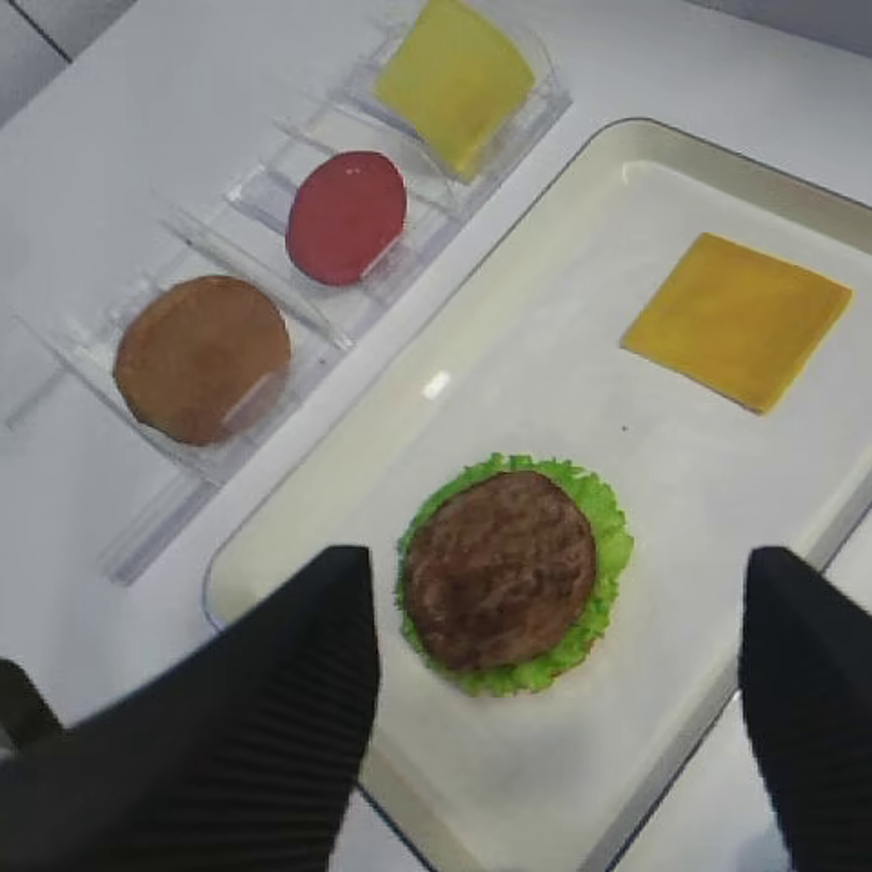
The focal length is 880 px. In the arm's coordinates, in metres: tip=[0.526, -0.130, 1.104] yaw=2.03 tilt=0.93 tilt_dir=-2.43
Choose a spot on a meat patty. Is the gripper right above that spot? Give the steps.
Meat patty: pixel (502, 564)
Where the gripper would land: (782, 799)
Gap right in the picture ≈ -0.107 m
Gap up in the picture ≈ 0.095 m
Picture right, in the arm's axes = (cos(yaw), sin(yaw)) = (cos(2.03), sin(2.03)) = (-0.443, 0.896)
Picture up, in the arm's axes = (-sin(yaw), cos(yaw)) = (-0.896, -0.443)
Move = gap right × picture right + gap up × picture up = -0.107 × (-0.443, 0.896) + 0.095 × (-0.896, -0.443) = (-0.038, -0.138) m
Goal = tip + move = (0.526, -0.130) + (-0.038, -0.138) = (0.488, -0.268) m
Length of the move = √((-0.038)² + (-0.138)²) = 0.143 m
Lined up (within 0.02 m)? 0.143 ≥ 0.02, so no
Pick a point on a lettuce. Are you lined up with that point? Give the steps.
Lettuce: pixel (531, 676)
Where the gripper would land: (782, 799)
Gap right in the picture ≈ -0.098 m
Gap up in the picture ≈ 0.050 m
Picture right, in the arm's axes = (cos(yaw), sin(yaw)) = (cos(2.03), sin(2.03)) = (-0.443, 0.896)
Picture up, in the arm's axes = (-sin(yaw), cos(yaw)) = (-0.896, -0.443)
Move = gap right × picture right + gap up × picture up = -0.098 × (-0.443, 0.896) + 0.050 × (-0.896, -0.443) = (-0.001, -0.110) m
Goal = tip + move = (0.526, -0.130) + (-0.001, -0.110) = (0.525, -0.240) m
Length of the move = √((-0.001)² + (-0.110)²) = 0.110 m
Lined up (within 0.02 m)? 0.110 ≥ 0.02, so no
